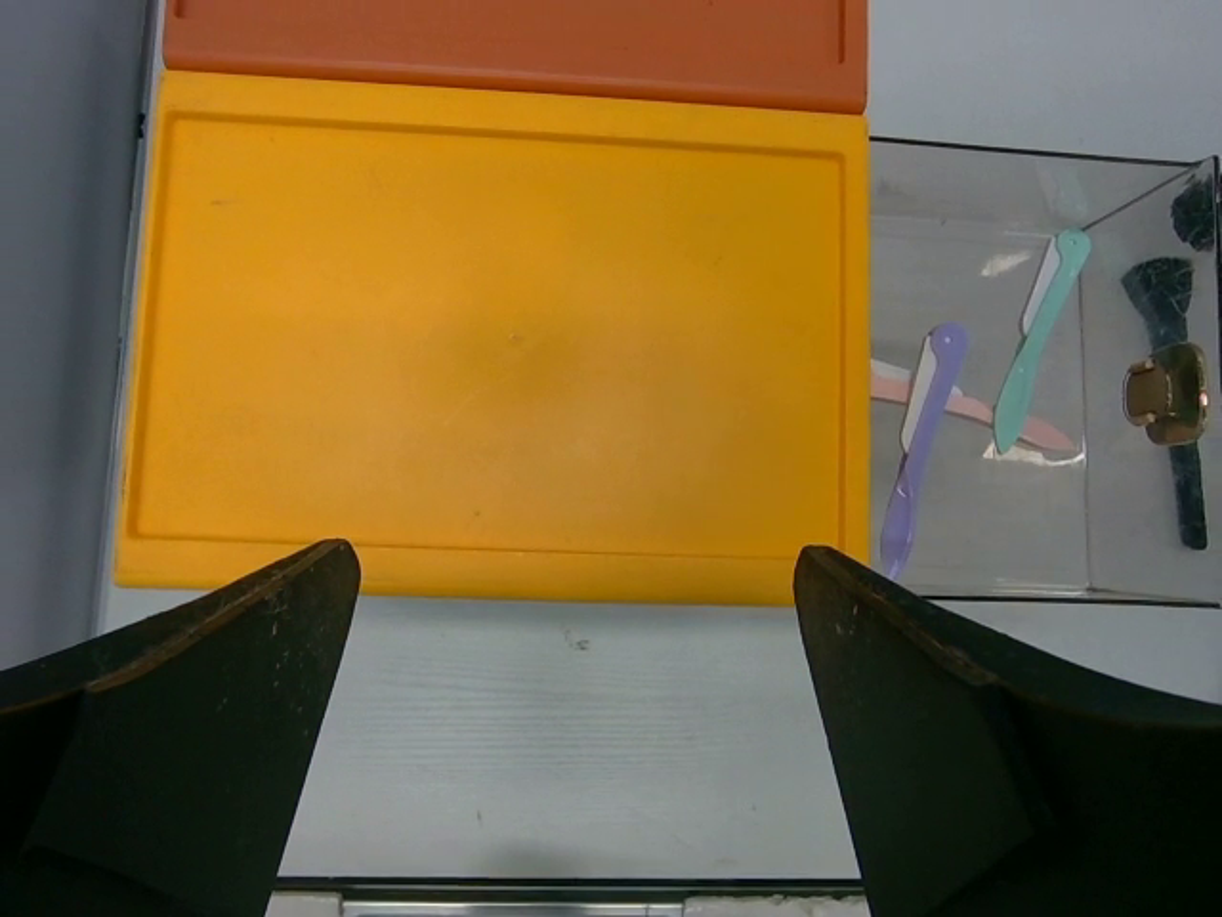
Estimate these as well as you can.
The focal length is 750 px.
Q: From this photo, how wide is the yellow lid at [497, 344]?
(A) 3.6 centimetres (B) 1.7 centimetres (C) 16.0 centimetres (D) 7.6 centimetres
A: C
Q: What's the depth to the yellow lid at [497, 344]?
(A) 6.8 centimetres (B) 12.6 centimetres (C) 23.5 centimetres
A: C
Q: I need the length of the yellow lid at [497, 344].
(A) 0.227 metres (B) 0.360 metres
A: A
